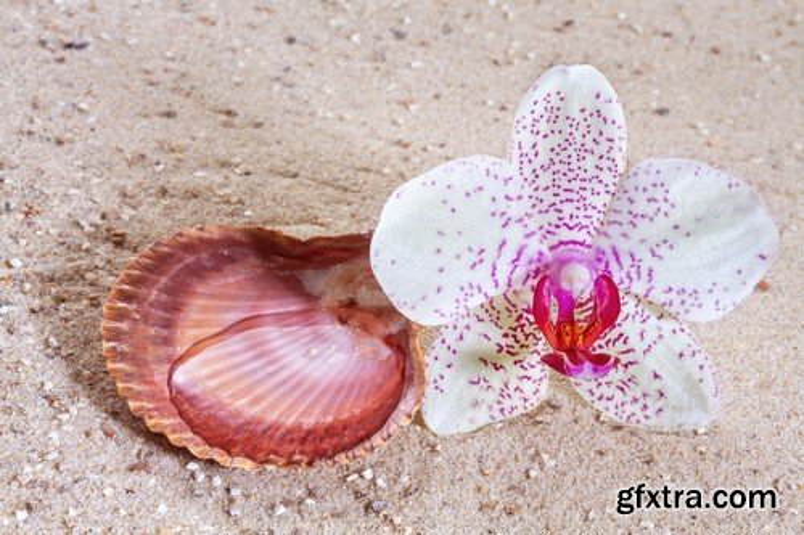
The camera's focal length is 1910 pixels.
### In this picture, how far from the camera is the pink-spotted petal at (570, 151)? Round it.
It's roughly 38 centimetres from the lens.

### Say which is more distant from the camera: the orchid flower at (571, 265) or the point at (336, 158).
It's the point at (336, 158).

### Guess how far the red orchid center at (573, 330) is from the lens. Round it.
Maybe 38 centimetres.

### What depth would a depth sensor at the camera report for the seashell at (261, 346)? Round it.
It's about 39 centimetres away.

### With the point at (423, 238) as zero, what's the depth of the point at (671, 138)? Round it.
14 centimetres.

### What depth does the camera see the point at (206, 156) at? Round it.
46 centimetres from the camera.

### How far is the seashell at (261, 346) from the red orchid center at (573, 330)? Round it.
Roughly 6 centimetres.

